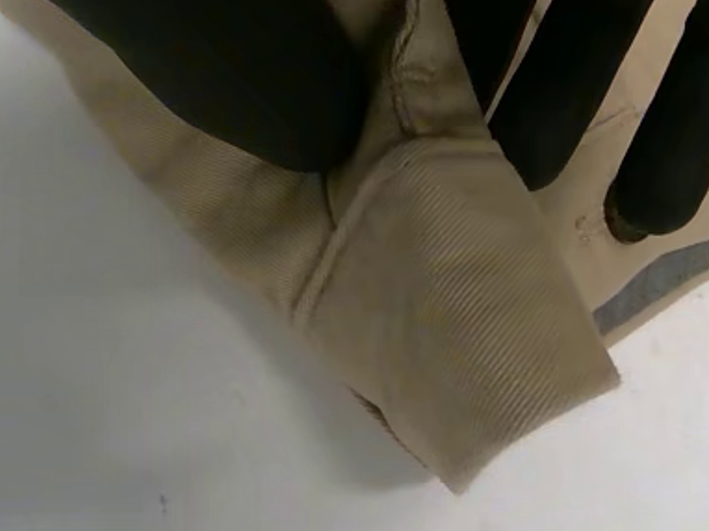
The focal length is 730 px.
**Question:** closest to cam between point (208, 374) and point (626, 517)?
**Answer:** point (208, 374)

**Question:** closest to cam between point (99, 110) and point (526, 481)?
**Answer:** point (99, 110)

**Question:** Give me the range from the camera to point (286, 353). I need it in centimeters.
**Answer:** 15.0 centimetres

